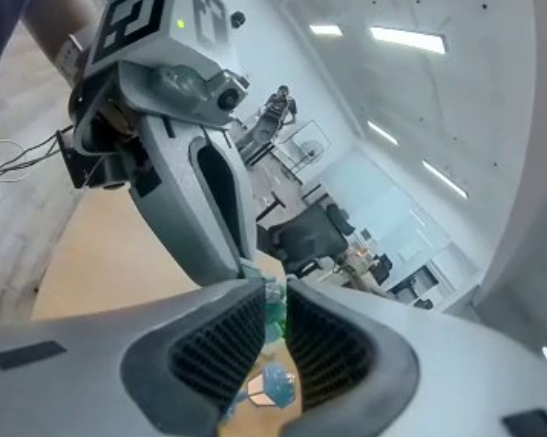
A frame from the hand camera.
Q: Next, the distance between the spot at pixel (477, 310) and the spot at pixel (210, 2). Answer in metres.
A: 7.43 m
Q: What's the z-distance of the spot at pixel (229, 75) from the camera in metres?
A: 0.13 m
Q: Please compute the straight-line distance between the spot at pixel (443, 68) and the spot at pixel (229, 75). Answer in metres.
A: 3.95 m
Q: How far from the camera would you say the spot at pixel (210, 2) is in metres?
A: 0.10 m
